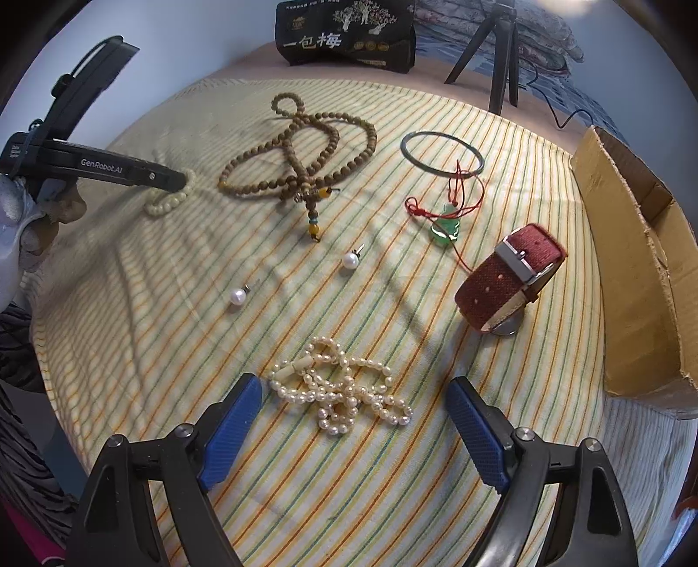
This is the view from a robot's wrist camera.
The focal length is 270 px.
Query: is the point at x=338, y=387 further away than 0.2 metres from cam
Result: No.
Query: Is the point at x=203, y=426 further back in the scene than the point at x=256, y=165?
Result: No.
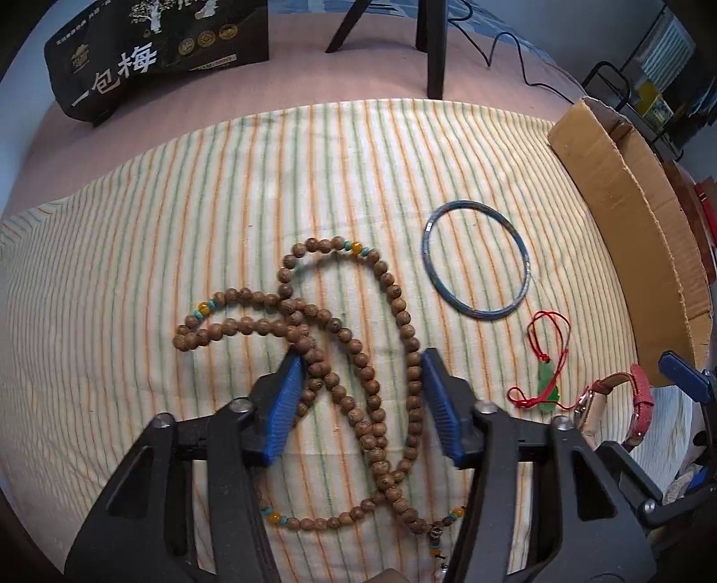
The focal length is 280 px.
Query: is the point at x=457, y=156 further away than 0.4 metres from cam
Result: No.
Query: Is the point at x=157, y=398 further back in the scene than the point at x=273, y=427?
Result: Yes.
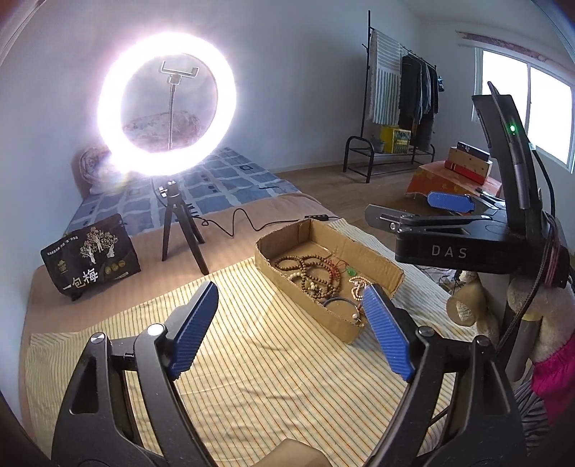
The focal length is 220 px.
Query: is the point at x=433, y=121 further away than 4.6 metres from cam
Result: No.
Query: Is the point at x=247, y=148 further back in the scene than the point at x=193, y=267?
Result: Yes.
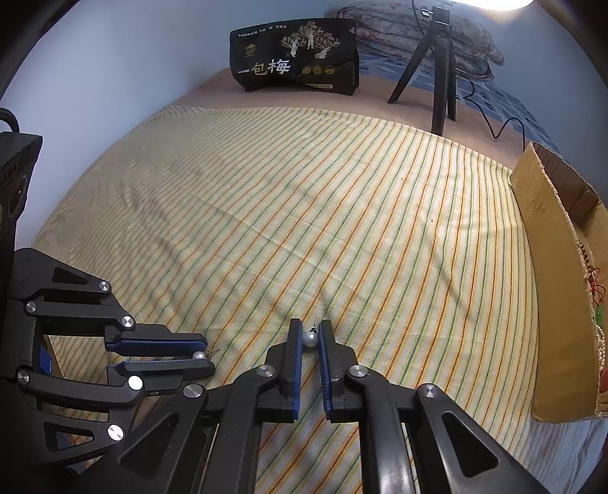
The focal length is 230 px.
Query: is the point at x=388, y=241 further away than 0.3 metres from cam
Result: No.
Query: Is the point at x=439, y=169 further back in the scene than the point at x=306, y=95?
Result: No.
